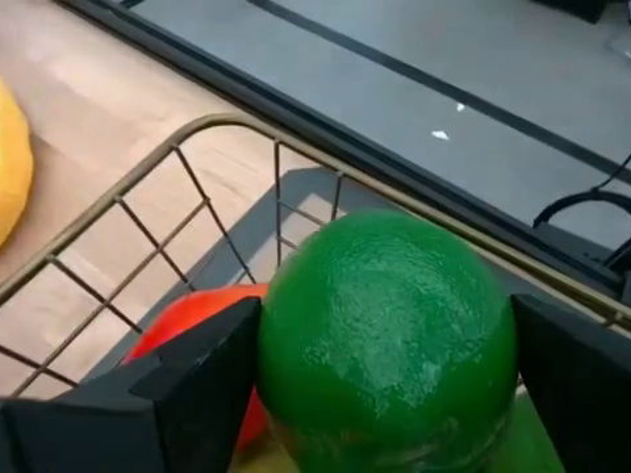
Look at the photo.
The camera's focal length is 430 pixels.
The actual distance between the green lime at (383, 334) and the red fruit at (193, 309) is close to 101 mm.
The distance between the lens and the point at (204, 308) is 161 mm.
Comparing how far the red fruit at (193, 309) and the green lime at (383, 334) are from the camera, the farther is the red fruit.
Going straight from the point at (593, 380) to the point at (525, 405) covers 80 mm.
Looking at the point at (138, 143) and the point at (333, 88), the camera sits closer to the point at (138, 143).
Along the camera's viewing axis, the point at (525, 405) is 140 mm out.
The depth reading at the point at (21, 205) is 282 mm.
